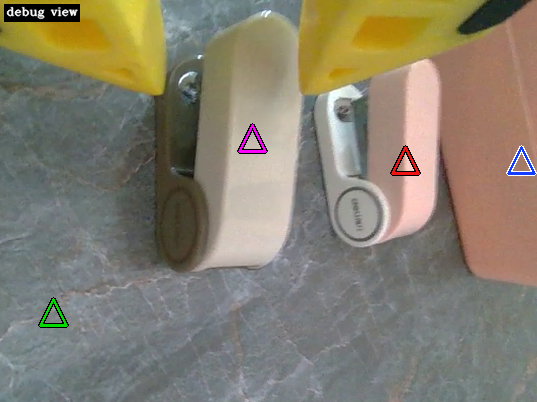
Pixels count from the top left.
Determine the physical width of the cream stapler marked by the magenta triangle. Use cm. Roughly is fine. about 4 cm
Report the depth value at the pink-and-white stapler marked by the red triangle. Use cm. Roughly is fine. about 13 cm
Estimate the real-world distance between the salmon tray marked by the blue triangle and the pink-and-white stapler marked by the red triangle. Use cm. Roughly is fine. about 9 cm
